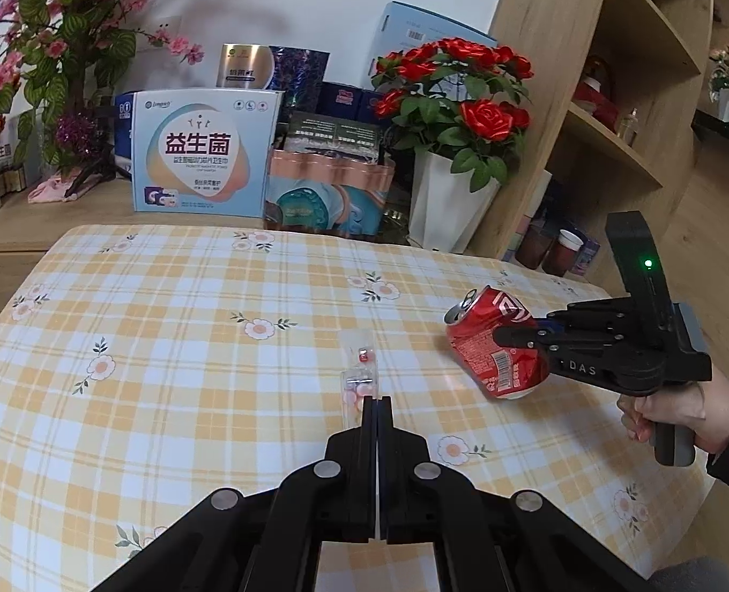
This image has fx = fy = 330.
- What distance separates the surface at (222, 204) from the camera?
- About 55.8 cm
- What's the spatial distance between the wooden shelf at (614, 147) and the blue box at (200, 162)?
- About 83.9 cm
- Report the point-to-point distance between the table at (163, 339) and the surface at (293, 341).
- About 13.5 cm
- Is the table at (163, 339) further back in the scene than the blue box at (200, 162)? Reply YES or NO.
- NO
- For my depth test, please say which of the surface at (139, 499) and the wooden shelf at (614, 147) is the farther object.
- The wooden shelf at (614, 147)
